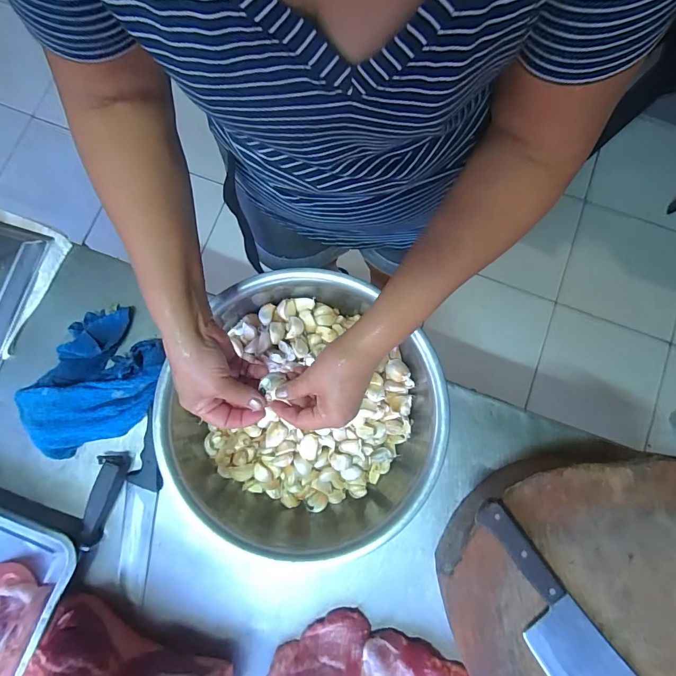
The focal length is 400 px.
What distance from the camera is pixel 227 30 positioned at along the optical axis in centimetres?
21.4

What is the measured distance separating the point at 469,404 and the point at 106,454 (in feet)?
1.89

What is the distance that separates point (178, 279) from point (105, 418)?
0.33 m

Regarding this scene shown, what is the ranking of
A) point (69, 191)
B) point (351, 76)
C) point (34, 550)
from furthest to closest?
point (69, 191), point (34, 550), point (351, 76)

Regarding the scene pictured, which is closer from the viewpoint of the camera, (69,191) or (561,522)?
(561,522)

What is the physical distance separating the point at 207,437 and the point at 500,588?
0.44m

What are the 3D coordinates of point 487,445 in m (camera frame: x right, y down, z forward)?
(0.235, 0.170, 0.625)

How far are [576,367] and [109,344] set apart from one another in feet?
4.34

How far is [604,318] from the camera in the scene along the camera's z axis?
1347mm

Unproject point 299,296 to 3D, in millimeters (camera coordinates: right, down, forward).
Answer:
(-57, -60, 585)

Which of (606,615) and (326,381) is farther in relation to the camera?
(606,615)

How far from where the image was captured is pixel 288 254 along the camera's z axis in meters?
0.69

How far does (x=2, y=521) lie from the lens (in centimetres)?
59.4

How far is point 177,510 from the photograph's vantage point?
2.030 ft

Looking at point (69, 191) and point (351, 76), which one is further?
point (69, 191)

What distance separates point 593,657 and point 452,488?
24.6cm

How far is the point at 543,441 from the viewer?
62.5 cm

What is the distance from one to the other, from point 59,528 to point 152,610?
18.3 centimetres

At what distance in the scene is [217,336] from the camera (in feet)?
1.34

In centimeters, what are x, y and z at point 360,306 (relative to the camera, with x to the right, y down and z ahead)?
(3.4, -4.8, 60.7)

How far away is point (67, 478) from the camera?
613 millimetres

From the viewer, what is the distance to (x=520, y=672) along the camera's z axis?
49.7cm

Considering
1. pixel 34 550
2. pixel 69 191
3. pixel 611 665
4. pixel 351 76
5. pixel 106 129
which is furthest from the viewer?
pixel 69 191
